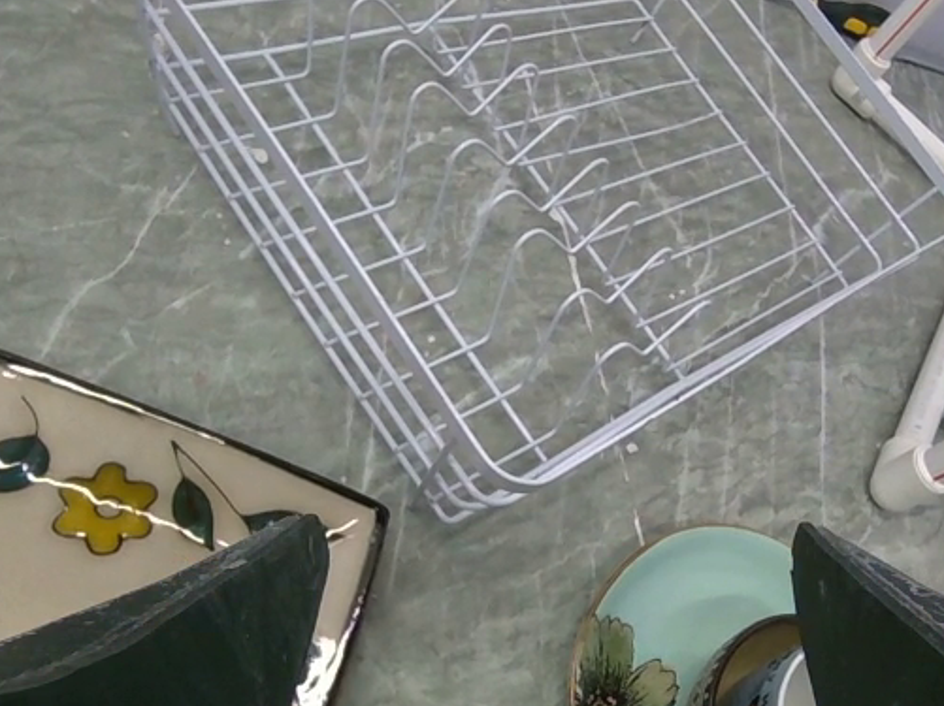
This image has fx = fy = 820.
The forward offset of the cream floral square plate @ (6, 494) from the gripper's fingertips along the gripper's axis is 0.087 metres.
The left/right displacement of the cream floral square plate @ (6, 494) relative to the tool tip is 0.207 metres left.
The approach-axis offset between the TCP and the pale green round plate @ (705, 582) is 0.140 metres.
